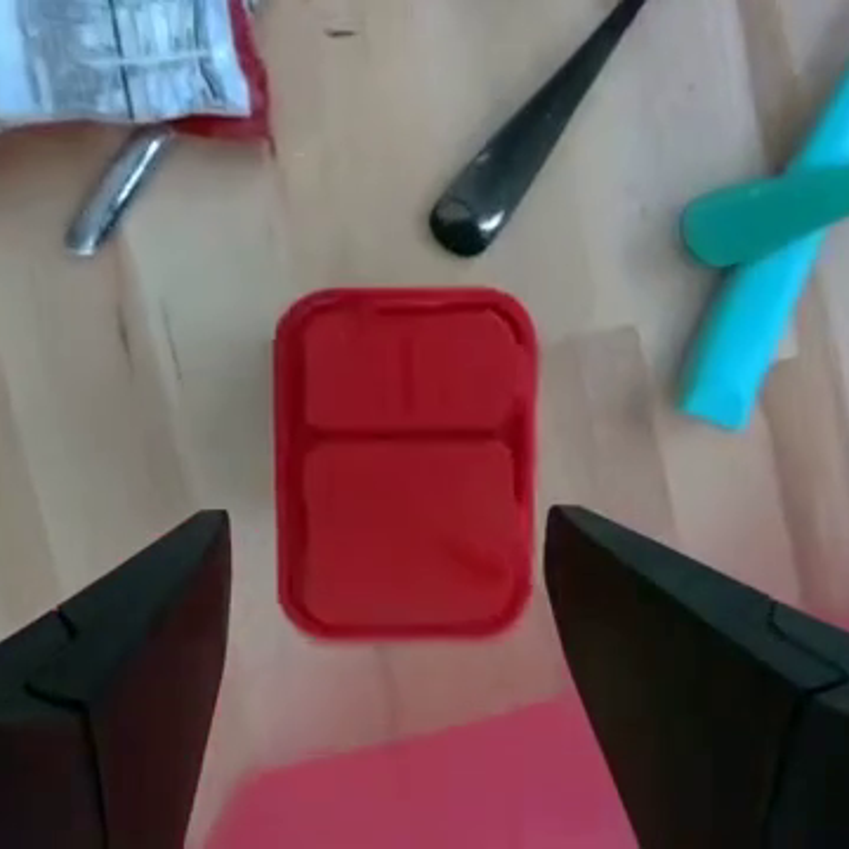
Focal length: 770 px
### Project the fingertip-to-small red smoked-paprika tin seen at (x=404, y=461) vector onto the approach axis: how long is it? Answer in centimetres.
Approx. 2.8 cm.

